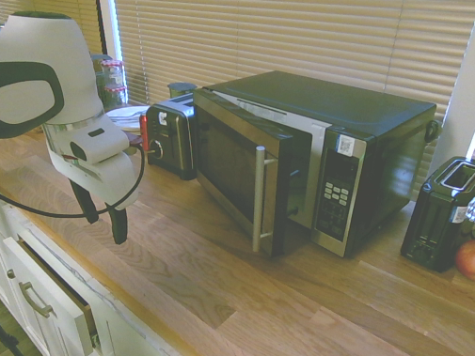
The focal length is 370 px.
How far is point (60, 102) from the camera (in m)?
0.45
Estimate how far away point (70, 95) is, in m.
0.47
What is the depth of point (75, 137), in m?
0.49
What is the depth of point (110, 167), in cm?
49.6
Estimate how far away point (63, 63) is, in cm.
45.0
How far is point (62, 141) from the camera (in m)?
0.49
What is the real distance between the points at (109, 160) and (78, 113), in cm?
7.2
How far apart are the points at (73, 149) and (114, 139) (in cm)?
5.5
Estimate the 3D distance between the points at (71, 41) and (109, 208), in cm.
23.6
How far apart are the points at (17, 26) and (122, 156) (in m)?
0.19
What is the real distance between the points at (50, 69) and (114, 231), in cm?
26.3
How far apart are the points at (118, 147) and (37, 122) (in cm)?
10.1
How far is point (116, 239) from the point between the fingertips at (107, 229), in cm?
5.0
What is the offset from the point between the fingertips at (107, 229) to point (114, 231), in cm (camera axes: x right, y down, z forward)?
2.7, -0.2, -5.0
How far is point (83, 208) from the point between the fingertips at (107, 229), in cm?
5.7
